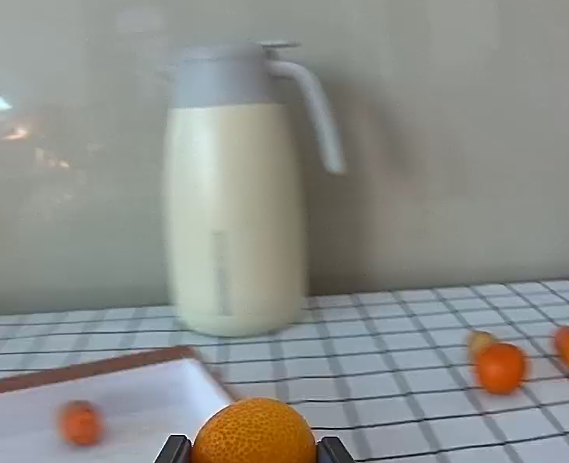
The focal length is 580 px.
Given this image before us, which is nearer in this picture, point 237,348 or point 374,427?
point 374,427

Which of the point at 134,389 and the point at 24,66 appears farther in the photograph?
the point at 24,66

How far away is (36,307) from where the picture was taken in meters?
0.665

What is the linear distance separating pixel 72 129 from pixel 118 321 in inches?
8.96

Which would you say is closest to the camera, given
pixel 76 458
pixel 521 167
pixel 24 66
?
pixel 76 458

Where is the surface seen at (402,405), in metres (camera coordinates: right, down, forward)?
(0.087, 0.124, 0.405)

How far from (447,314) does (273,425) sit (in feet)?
1.540

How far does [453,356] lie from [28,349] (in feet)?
1.316

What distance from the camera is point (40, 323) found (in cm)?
59.6

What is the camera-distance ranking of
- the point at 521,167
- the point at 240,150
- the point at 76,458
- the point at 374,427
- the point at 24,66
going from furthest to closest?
the point at 521,167 > the point at 24,66 > the point at 240,150 > the point at 374,427 > the point at 76,458

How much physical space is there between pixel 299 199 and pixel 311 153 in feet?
0.357

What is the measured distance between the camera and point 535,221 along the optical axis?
68.6 cm

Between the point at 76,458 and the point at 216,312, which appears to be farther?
the point at 216,312

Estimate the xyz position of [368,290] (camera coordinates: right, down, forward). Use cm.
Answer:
(10.0, 6.9, 68.7)

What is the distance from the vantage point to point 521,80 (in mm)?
654

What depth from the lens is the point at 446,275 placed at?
0.689 meters

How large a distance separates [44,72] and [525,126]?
570 millimetres

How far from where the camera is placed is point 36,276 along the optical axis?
2.160 ft

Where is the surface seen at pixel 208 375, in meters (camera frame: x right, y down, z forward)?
(-0.050, 0.094, 0.375)

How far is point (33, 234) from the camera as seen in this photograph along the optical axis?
2.132ft

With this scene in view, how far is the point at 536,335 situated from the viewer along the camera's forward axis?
0.510 meters

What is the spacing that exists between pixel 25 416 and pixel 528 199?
602 millimetres

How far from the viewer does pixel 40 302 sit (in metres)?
0.665
